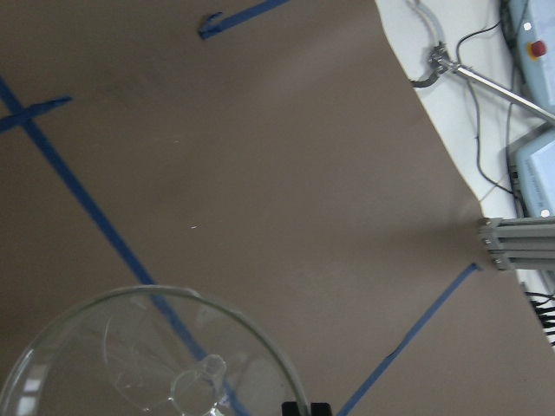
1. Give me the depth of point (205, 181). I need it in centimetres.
37.9 cm.
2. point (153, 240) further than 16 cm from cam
Yes.
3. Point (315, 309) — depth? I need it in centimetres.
42.0 cm.
